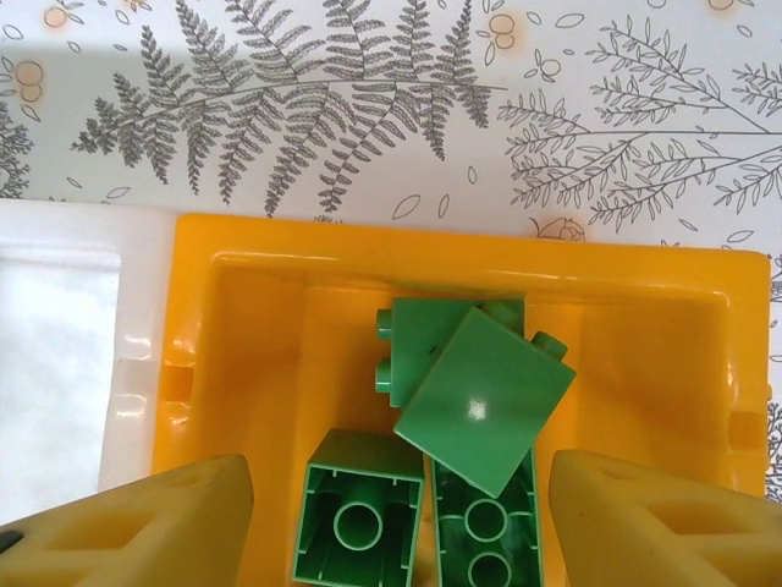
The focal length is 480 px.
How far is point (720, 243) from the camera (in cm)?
16.8
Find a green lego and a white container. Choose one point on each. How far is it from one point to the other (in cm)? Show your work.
Green lego: at (493, 388), depth ~ 12.0 cm
White container: at (71, 433), depth ~ 17.7 cm
Gap across the image ~ 14.9 cm
Depth gap = 17.7 - 12.0 = 5.7 cm
Total distance = sqrt(gap across the image**2 + depth gap**2) = sqrt(14.9**2 + 5.7**2) = 16.0 cm
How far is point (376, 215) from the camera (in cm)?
17.5
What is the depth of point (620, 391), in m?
0.136
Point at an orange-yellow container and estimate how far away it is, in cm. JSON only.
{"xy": [273, 349], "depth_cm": 13.5}
